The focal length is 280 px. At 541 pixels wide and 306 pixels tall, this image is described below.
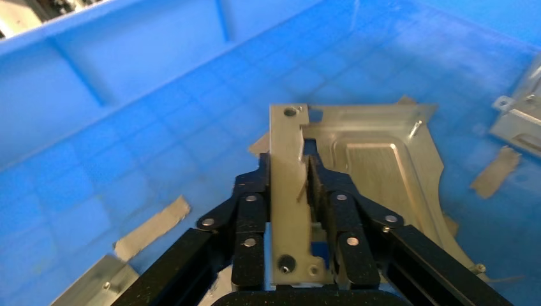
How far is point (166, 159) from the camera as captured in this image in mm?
278

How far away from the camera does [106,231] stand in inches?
9.38

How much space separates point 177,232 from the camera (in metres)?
0.233

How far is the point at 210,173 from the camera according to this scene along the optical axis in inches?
10.45

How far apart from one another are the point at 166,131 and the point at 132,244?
121 millimetres

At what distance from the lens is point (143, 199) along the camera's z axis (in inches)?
9.99

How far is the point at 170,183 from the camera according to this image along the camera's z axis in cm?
26.2

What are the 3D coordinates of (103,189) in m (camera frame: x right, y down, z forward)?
(-0.159, 0.031, 0.262)

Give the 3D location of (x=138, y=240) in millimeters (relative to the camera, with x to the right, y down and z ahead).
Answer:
(-111, 71, 231)

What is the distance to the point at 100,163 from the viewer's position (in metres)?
0.279

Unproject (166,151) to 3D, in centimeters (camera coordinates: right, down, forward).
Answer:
(-10.7, -0.5, 28.3)

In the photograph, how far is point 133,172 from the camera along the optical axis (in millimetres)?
271

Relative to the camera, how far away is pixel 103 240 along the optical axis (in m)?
0.234
